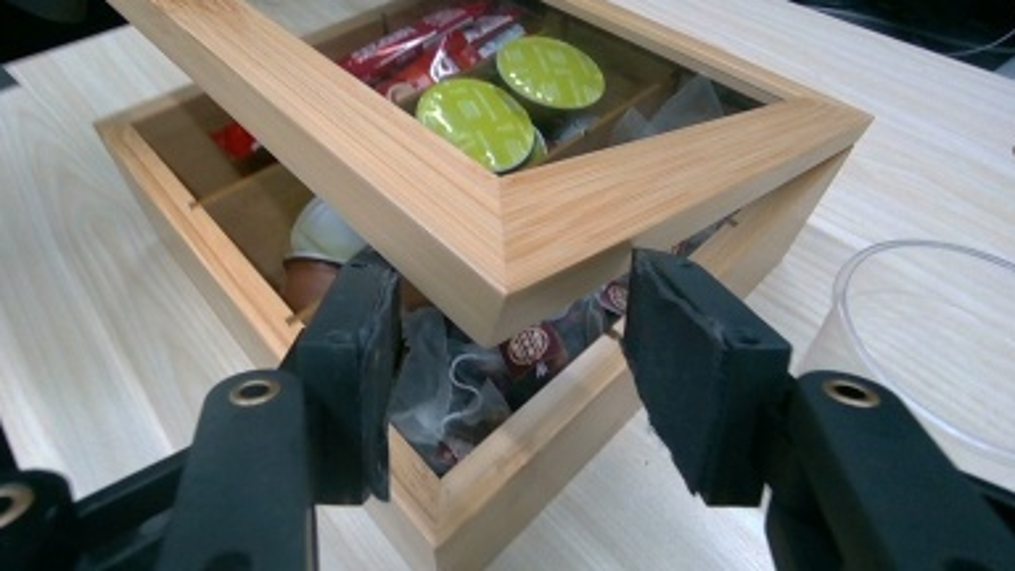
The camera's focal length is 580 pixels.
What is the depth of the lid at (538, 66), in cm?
27.4
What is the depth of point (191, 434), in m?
0.232
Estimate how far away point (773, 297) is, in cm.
27.7
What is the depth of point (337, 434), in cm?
6.9
